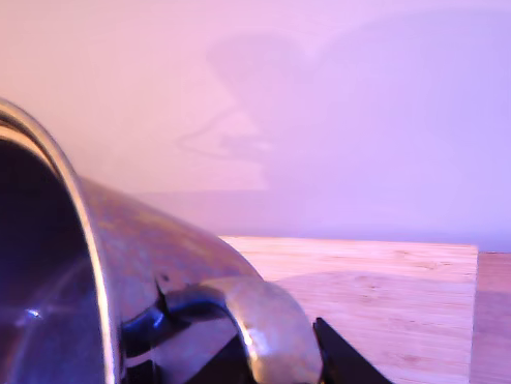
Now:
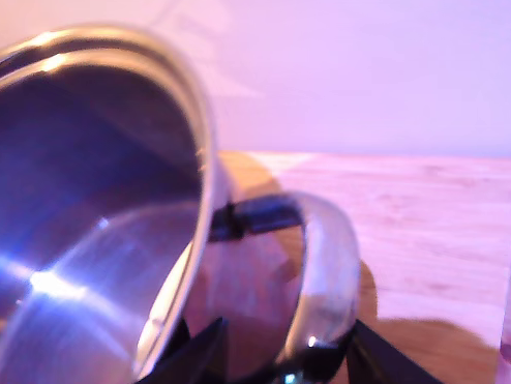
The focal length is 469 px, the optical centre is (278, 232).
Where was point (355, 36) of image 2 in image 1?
[332, 136]
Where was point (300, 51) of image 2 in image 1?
[284, 146]
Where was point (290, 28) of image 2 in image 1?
[276, 128]
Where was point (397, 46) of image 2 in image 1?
[368, 144]
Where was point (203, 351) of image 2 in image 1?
on the gripper
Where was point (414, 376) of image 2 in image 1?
on the gripper
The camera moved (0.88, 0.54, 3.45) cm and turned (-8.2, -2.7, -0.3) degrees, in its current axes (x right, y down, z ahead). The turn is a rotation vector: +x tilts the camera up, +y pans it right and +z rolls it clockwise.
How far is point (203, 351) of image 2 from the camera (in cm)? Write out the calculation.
In image 1: it moves with the camera, so can't triangulate
Estimated depth ≈ 10.8 cm
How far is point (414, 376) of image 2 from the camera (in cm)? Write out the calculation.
In image 1: it moves with the camera, so can't triangulate
Estimated depth ≈ 9.6 cm
